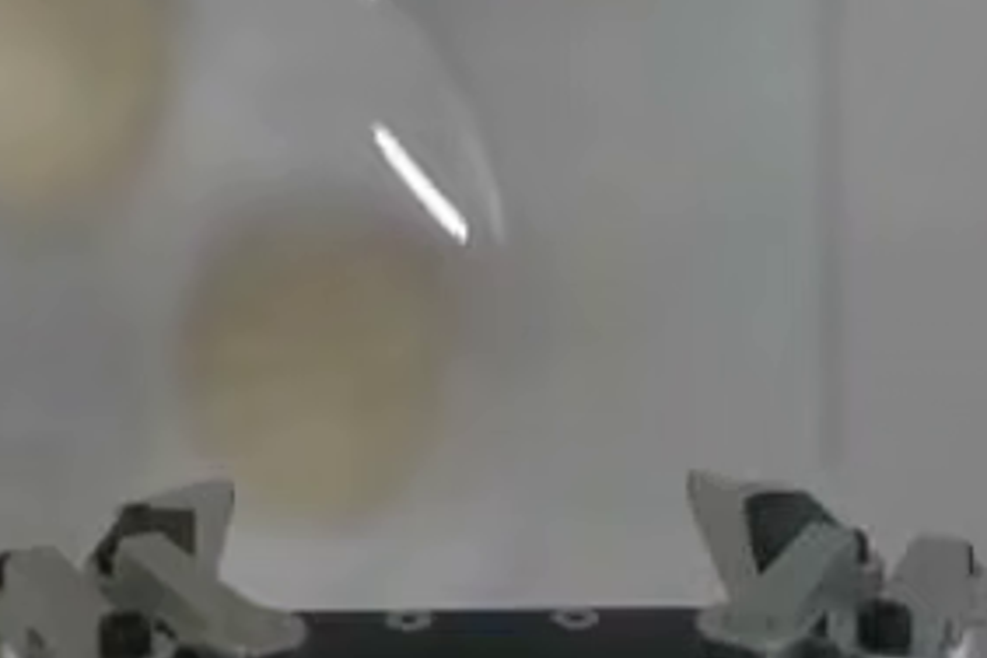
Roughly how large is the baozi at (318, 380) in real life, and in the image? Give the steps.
True size ~ 9.4 cm
Edges: (318, 208), (318, 523)
Apparent size = 523 - 208 = 315 px
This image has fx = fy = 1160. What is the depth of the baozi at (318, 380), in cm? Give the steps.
Distance = focal length * true size / apparent size = 1160 * 9.4 / 315 = 34.6 cm
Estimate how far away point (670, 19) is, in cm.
43.8
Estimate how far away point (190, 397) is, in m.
0.325
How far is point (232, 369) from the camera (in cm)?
33.2
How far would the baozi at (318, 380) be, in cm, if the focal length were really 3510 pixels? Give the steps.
Distance = focal length * true size / apparent size = 3510 * 9.4 / 315 = 104.7 cm
